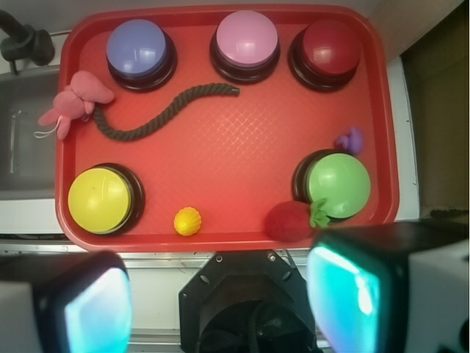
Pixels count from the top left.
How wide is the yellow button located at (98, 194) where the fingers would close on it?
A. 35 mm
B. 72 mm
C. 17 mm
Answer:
B
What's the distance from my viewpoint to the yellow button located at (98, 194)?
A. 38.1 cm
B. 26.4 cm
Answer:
B
